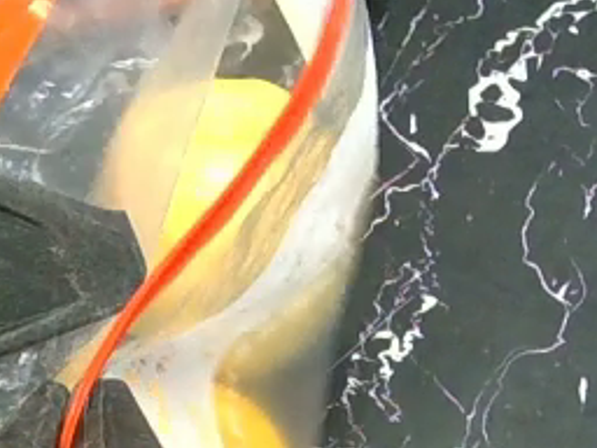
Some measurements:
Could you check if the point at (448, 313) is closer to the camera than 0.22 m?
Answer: no
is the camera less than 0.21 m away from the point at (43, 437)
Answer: yes
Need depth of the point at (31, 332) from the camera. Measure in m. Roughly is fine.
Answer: roughly 0.14 m
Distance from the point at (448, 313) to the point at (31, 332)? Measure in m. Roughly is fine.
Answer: roughly 0.27 m
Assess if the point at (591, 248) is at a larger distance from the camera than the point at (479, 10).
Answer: no
